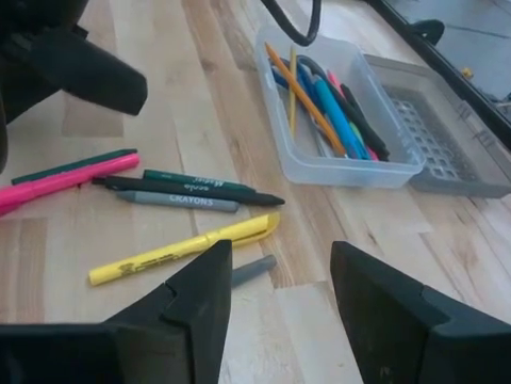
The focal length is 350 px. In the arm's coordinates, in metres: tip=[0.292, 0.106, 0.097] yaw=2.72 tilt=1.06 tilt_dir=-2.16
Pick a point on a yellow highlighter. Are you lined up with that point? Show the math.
Yellow highlighter: pixel (180, 249)
Where the gripper would land if it went straight down: (210, 351)
Gap right in the picture ≈ -0.025 m
Gap up in the picture ≈ 0.060 m
Picture right, in the arm's axes = (cos(yaw), sin(yaw)) = (cos(2.72), sin(2.72)) = (-0.912, 0.409)
Picture up, in the arm's axes = (-sin(yaw), cos(yaw)) = (-0.409, -0.912)
Move = gap right * picture right + gap up * picture up = -0.025 * (-0.912, 0.409) + 0.060 * (-0.409, -0.912) = (-0.002, -0.065) m
New position = tip + move = (0.292, 0.106) + (-0.002, -0.065) = (0.290, 0.041) m
Distance to move = sqrt((-0.002)^2 + (-0.065)^2) = 0.065 m
Lined up (within 0.02 m)? 0.065 >= 0.02, so no
